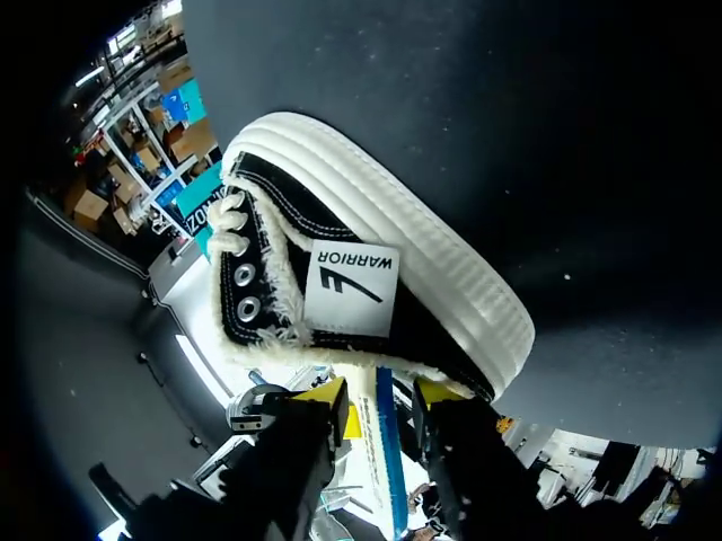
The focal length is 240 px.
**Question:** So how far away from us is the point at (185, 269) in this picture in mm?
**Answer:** 2576mm from the camera.

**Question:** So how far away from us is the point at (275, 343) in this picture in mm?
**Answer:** 84mm from the camera.

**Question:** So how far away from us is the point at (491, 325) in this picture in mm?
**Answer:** 84mm from the camera.

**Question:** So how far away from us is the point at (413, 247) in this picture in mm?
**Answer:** 94mm from the camera.

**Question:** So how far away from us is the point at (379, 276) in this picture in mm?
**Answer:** 94mm from the camera.

